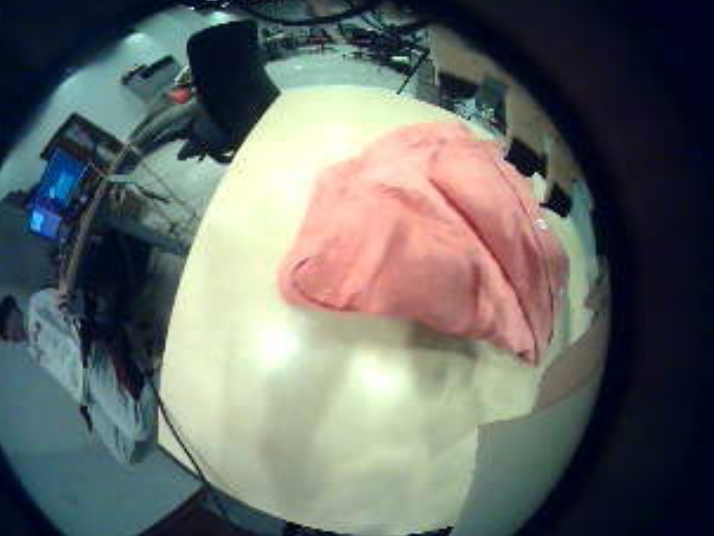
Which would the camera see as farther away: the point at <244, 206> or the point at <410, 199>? The point at <244, 206>.
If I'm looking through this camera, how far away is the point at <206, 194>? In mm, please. 1025 millimeters.
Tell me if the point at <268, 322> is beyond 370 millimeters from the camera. No.
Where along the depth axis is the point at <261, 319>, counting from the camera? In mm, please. 152 millimeters.
